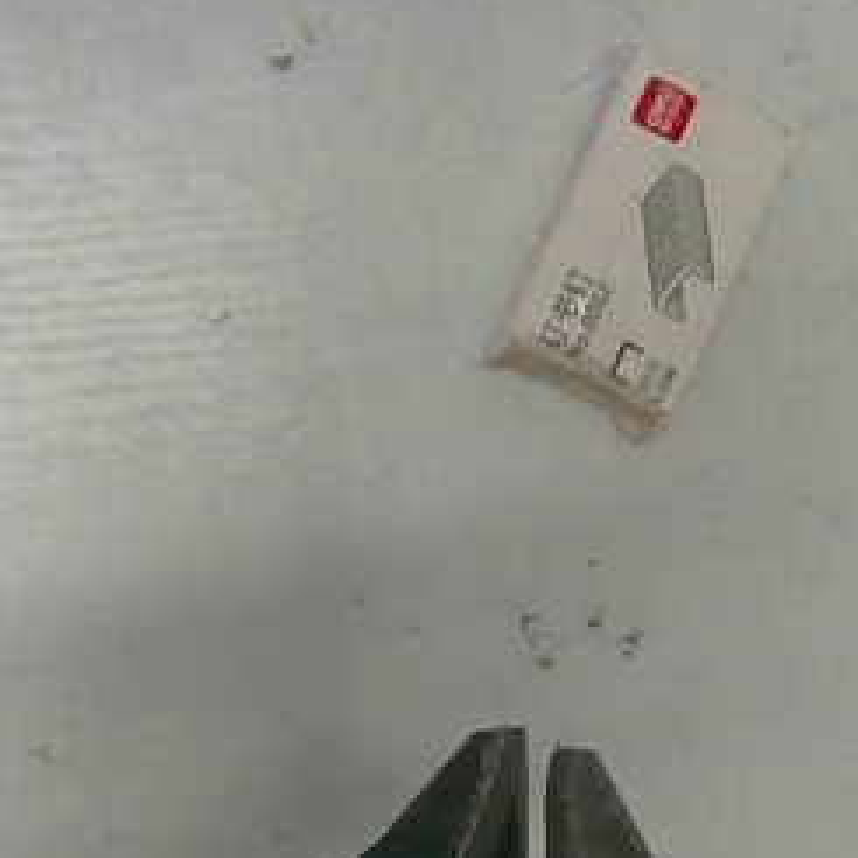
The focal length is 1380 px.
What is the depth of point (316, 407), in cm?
21.7
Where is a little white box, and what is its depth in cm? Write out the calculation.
Position in the image: (649, 243)
Opposite edges: (579, 390), (718, 92)
Span in pixels = √((718 - 579)² + (390 - 92)²) = 329 px
Real span ≈ 5.2 cm
Depth = focal length · real span / span in pixels = 1380 · 5.2 / 329 = 21.8 cm
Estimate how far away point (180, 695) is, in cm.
21.4
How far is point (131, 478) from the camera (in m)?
0.209
